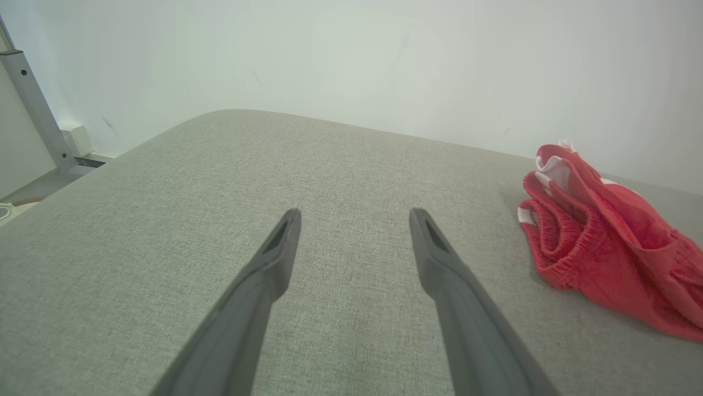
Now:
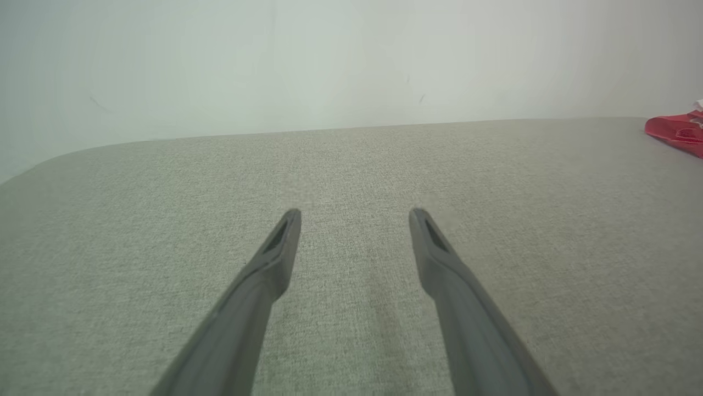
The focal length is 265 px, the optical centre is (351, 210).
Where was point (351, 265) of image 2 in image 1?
[446, 220]
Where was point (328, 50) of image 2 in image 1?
[440, 76]
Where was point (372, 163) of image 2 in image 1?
[464, 168]
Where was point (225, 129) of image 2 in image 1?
[339, 120]
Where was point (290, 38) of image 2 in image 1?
[413, 61]
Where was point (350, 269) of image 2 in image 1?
[445, 222]
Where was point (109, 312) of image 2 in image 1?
[303, 203]
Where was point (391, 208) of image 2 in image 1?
[476, 198]
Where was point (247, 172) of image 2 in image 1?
[375, 152]
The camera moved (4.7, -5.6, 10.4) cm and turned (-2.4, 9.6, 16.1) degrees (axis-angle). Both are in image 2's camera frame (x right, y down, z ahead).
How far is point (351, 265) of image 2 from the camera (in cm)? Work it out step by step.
Match in image 1: (446, 220)
Lens distortion: small
Without the rotation = (446, 220) rotated by (2.4, -9.6, -16.1) degrees = (397, 189)
Shift in y = 189 - 265 = -76 px
Pixels from centre = 189 - 210 = -21 px
Depth = (focal length × move down - pixels from centre × move ahead) / shift = (265 × (-5.6) - (-21) × 10.4) / (-76) = (-1484 - (-218.4)) / (-76) = -1265.6 / (-76) = 16.7 cm
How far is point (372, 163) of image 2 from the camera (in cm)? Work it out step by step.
Match in image 1: (464, 168)
Lens distortion: small
Without the rotation = (464, 168) rotated by (2.4, -9.6, -16.1) degrees = (399, 137)
Shift in x = 399 - 372 = 27 px
Pixels from centre = 399 - 351 = 48 px
Depth = (focal length × move right - pixels from centre × move ahead) / shift = (265 × 4.7 - 48 × 10.4) / 27 = (1245.5 - 499.2) / 27 = 746.3 / 27 = 27.6 cm
